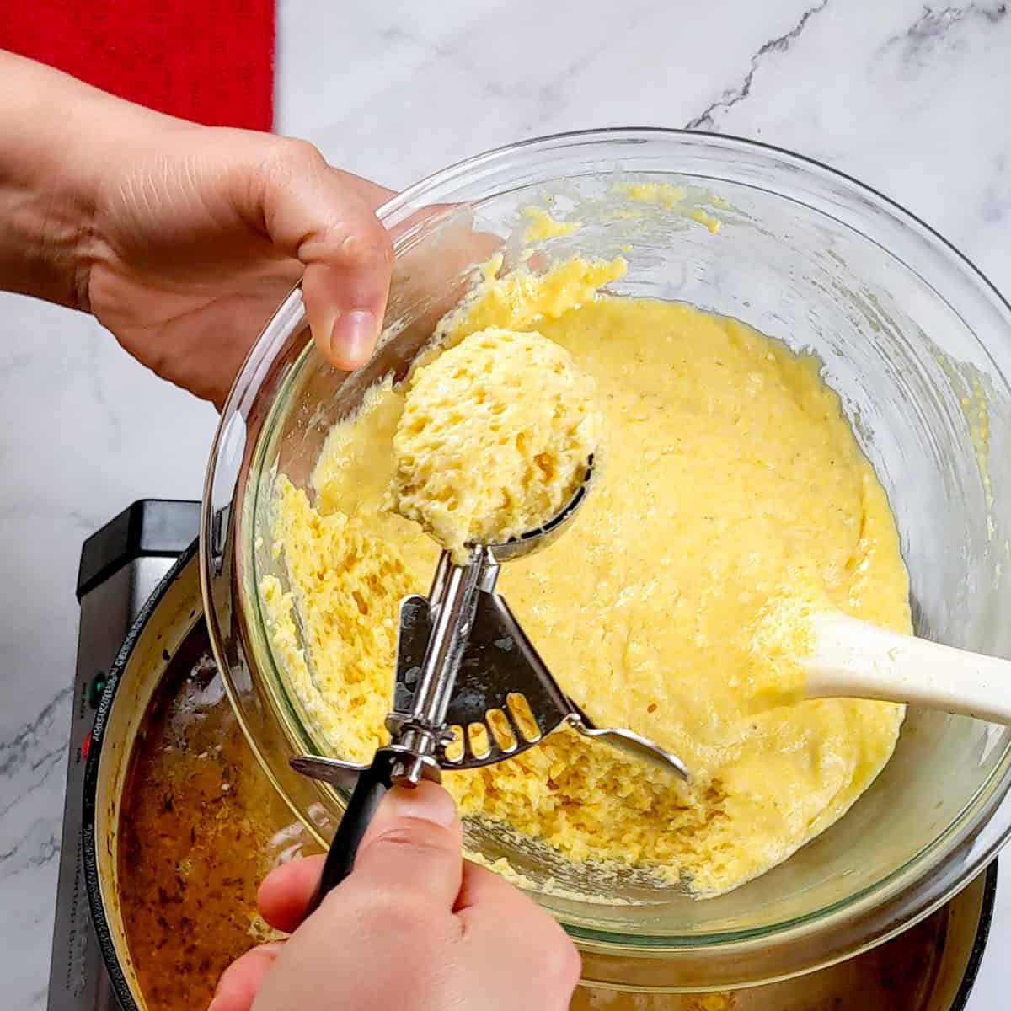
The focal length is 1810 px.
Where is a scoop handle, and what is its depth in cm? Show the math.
Pixel: (355, 825)
Edge pixels: (310, 912), (387, 752)
Size in pixels = √((387 − 310)² + (912 − 752)²) = 178 px
Actual size ≈ 4.5 cm
Depth = focal length × actual size / size in pixels = 1810 × 4.5 / 178 = 45.8 cm
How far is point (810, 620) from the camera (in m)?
0.555
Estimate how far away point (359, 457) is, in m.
0.600
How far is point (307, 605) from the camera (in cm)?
57.2
